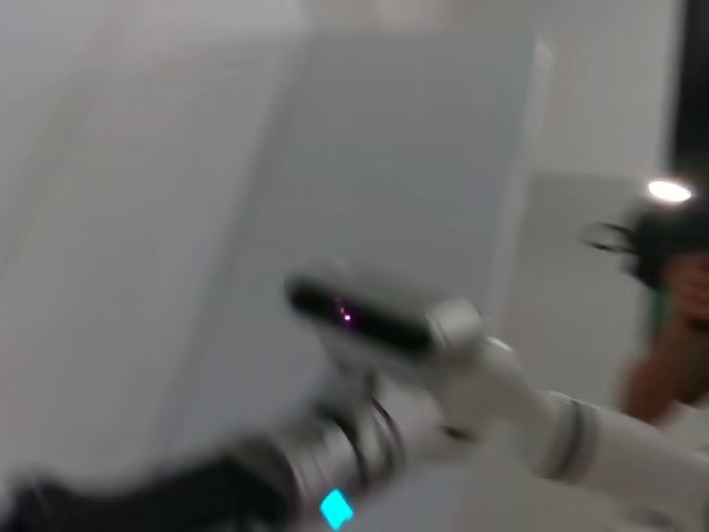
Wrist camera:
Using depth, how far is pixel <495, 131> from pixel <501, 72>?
around 10.0 centimeters

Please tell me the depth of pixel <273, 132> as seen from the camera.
around 99.0 centimeters

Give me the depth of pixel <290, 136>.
around 98.0 centimeters

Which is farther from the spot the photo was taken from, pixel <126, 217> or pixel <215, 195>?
pixel <215, 195>

